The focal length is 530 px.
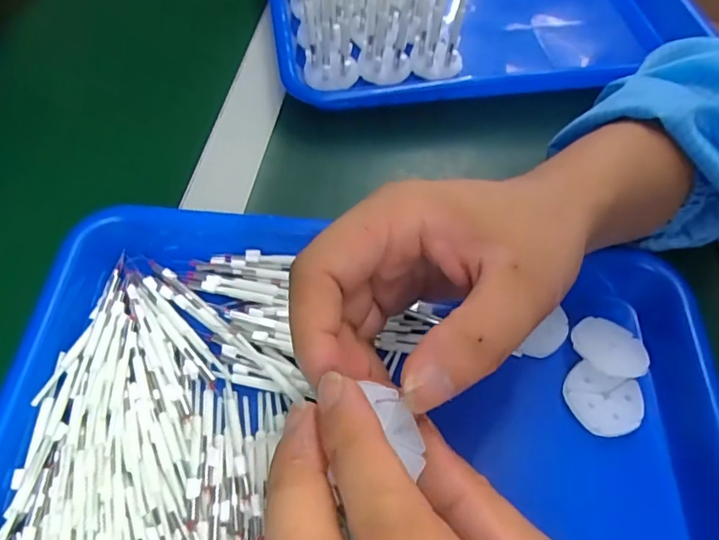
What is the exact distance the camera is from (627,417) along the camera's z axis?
0.262 meters

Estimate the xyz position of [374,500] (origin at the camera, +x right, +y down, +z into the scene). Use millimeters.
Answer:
(3, 55, 127)

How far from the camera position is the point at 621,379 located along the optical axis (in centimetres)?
26.7

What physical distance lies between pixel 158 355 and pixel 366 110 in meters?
0.222

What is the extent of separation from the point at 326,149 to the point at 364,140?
2.8 centimetres

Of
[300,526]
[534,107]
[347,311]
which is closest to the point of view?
[300,526]

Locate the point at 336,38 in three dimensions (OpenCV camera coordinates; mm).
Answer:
(-17, -168, 388)

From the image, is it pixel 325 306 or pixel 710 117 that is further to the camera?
pixel 710 117

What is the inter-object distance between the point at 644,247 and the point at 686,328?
1.94 inches

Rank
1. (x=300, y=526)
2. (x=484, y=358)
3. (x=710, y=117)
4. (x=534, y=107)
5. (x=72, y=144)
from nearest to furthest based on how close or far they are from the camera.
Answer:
(x=300, y=526) → (x=484, y=358) → (x=710, y=117) → (x=534, y=107) → (x=72, y=144)

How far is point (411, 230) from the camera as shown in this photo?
0.628 feet

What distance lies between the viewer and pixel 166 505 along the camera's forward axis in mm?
222

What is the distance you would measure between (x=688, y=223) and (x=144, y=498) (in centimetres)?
30.2

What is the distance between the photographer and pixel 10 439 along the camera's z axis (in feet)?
0.765

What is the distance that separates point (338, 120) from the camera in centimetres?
37.7

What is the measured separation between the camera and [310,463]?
0.479ft

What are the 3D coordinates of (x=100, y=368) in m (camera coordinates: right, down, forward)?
(-0.124, 0.047, 0.254)

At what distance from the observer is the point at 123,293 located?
0.282m

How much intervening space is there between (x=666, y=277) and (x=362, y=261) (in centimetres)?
19.9

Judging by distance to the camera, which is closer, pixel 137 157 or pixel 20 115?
pixel 20 115

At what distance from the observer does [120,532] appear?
0.216m

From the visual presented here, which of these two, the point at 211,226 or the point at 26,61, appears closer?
the point at 211,226

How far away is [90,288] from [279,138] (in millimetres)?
157
